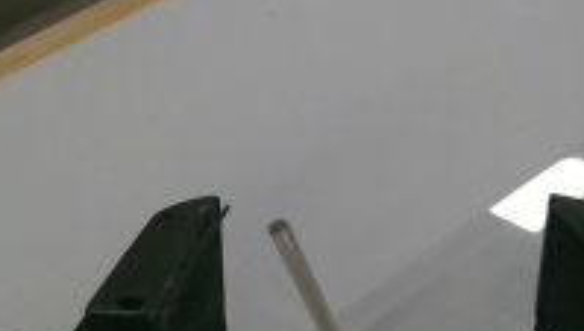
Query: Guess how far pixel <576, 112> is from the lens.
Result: 25.9 cm
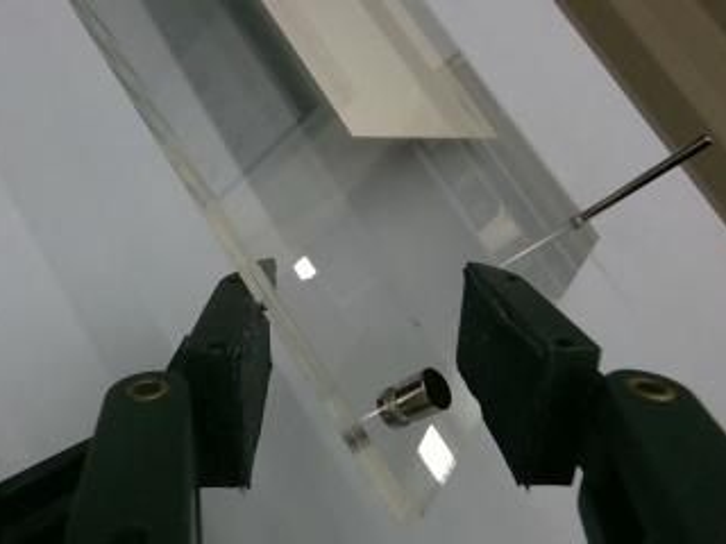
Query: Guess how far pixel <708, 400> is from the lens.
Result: 27.2 cm
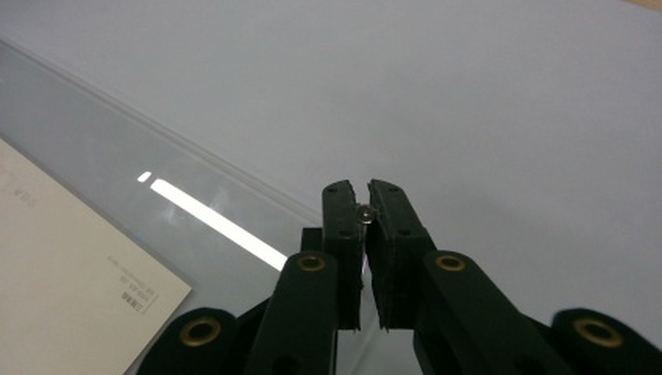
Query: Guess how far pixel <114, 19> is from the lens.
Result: 22.5 cm
